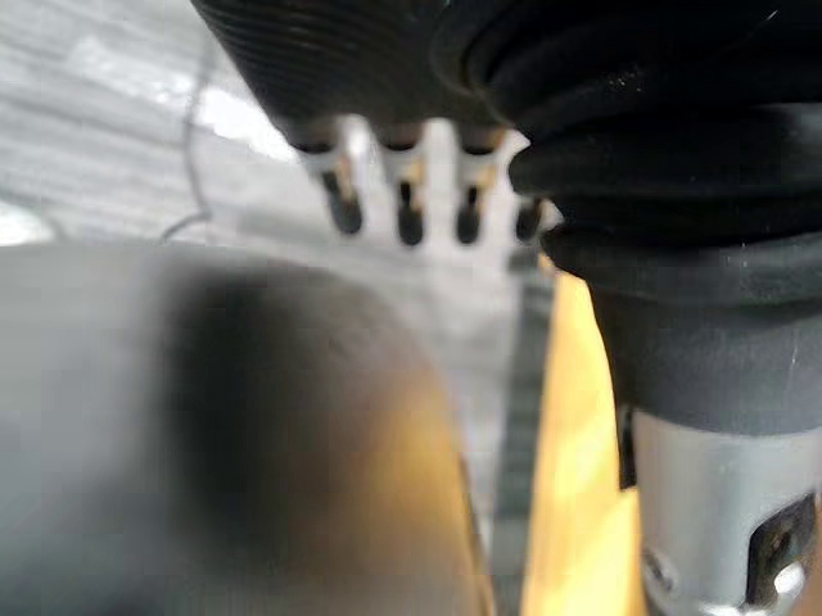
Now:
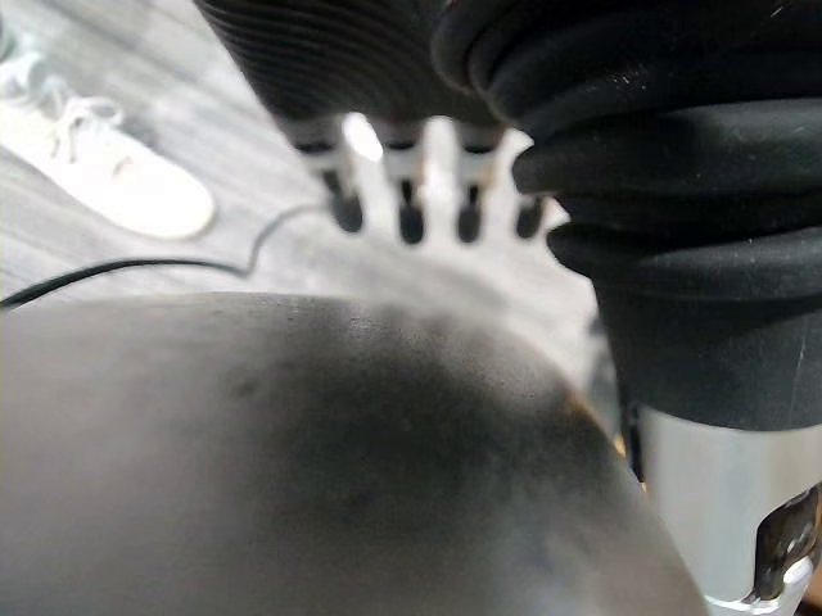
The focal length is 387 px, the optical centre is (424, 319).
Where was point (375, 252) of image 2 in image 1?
[264, 242]
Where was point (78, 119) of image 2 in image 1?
out of view
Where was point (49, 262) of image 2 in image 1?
out of view
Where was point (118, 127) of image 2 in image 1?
out of view
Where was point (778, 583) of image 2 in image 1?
on the gripper
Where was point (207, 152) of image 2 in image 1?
[27, 172]
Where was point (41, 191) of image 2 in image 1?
out of view
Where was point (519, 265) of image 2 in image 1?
hidden
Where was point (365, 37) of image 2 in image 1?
on the gripper
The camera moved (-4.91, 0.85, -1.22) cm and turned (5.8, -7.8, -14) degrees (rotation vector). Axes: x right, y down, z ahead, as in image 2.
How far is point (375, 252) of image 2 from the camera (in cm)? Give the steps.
Match in image 1: (264, 242)
Lens distortion: small
Corrected for the turn = (264, 242) rotated by (-5.8, 7.8, 14) degrees = (342, 256)
Shift in x = 342 - 375 = -33 px
Pixels from centre = 342 - 424 = -82 px
Depth = (focal length × move right - pixels from centre × move ahead) / shift = (387 × (-4.91) - (-82) × (-1.22)) / (-33) = (-1900.17 - 100.04) / (-33) = -2000.21 / (-33) = 60.6 cm
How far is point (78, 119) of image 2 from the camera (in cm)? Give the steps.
Match in image 1: out of view, so can't triangulate
Estimated depth ≈ 48.9 cm
